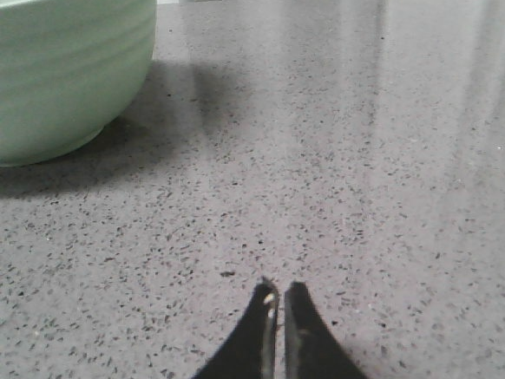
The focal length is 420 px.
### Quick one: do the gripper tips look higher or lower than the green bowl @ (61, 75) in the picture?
lower

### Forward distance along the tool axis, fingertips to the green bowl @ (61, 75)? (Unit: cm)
11.0 cm

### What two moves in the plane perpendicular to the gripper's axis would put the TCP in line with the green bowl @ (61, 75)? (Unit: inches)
4.0 in left, 2.1 in up

